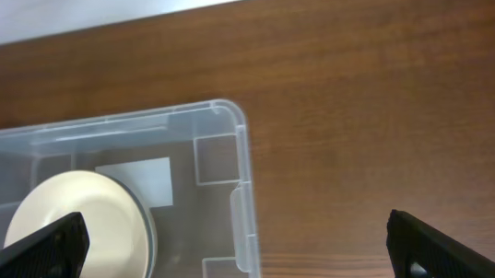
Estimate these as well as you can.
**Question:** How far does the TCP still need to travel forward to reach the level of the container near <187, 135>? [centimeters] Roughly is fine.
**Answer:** about 31 centimeters

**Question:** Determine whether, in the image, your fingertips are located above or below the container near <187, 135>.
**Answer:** below

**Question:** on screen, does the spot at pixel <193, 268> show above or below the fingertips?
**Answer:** below

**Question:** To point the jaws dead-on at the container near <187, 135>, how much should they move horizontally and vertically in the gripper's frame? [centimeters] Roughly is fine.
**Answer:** 6 centimeters to the left / 13 centimeters down

